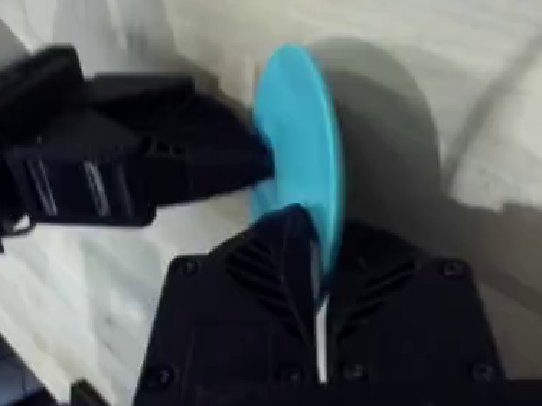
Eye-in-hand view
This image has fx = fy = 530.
The surface at x=114, y=372: less than 30 centimetres from camera?
[A] Yes
[B] No
Answer:
B
Under 64 centimetres from the camera, the surface at x=81, y=360?
[A] Yes
[B] No
Answer:
A
Work out how far the surface at x=500, y=143 is from the camera's viewpoint.
[A] 71.6 centimetres
[B] 141.0 centimetres
[C] 36.3 centimetres
[D] 18.4 centimetres
Answer:
D
Is the surface at x=134, y=65 or the surface at x=81, y=354 the nearer one?
[A] the surface at x=81, y=354
[B] the surface at x=134, y=65
Answer:
B
How far off is the surface at x=49, y=35 from the surface at x=81, y=360?
[A] 54.5 centimetres
[B] 109.7 centimetres
[C] 220.6 centimetres
[D] 27.1 centimetres
Answer:
D
Tell me which of the surface at x=131, y=172 and the surface at x=49, y=35 is more distant from the lens.
[A] the surface at x=131, y=172
[B] the surface at x=49, y=35
Answer:
B
